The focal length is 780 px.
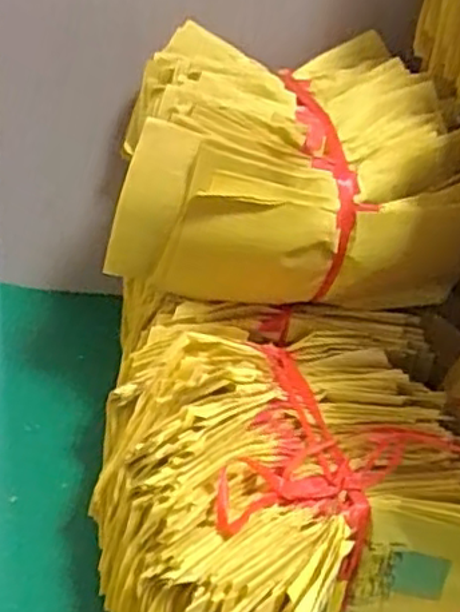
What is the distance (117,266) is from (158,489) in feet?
0.63

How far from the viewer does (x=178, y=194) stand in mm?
512

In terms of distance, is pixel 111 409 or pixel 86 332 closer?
pixel 111 409

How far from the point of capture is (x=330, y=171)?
19.75 inches

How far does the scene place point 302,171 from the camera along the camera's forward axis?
49.6 centimetres

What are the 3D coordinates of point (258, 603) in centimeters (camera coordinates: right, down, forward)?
(1.5, 15.4, 40.0)

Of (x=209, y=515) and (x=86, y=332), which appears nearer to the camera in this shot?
(x=209, y=515)

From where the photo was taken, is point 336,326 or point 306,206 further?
point 336,326

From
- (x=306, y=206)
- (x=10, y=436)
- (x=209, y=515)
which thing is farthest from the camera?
(x=10, y=436)

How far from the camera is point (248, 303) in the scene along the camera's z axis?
58.4 cm

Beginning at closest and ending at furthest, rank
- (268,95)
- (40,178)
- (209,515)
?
(209,515), (268,95), (40,178)

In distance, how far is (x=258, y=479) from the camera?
0.46 metres

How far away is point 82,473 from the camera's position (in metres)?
0.61

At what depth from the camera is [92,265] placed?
30.56 inches

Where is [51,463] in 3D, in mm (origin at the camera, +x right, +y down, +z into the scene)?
(-144, 126, 615)

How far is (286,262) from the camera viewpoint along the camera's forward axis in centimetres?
51.4

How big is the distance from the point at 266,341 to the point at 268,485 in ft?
0.54

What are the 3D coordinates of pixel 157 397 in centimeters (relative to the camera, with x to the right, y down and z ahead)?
(-4.7, 5.9, 49.9)

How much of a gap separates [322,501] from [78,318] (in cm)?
39.7

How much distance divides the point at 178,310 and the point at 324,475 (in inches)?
6.40

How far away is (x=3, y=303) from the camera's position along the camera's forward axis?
79.4cm

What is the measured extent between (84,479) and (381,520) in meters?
0.25

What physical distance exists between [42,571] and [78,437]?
0.12 m
